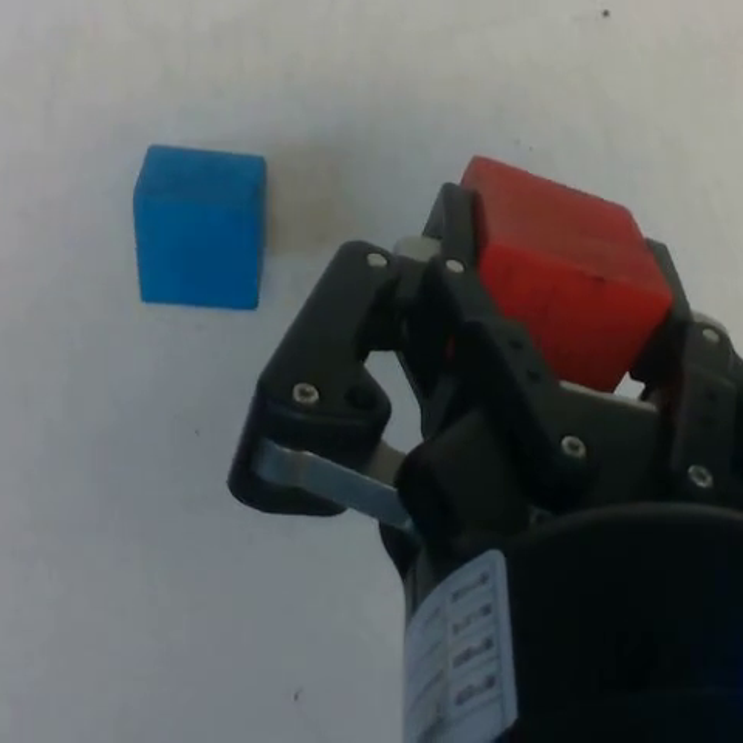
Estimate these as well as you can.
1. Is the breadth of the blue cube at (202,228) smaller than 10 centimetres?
Yes
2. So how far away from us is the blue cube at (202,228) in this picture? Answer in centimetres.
37.9 centimetres
